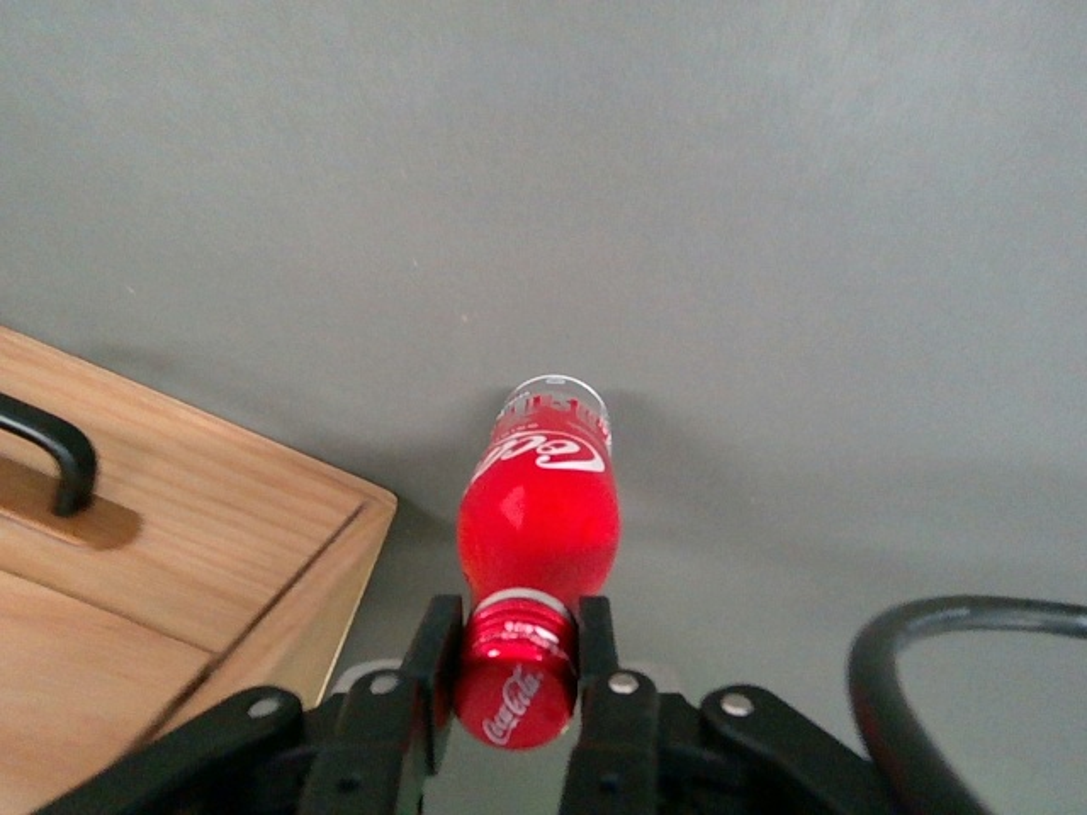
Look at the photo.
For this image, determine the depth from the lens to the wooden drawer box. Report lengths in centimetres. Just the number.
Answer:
25.8
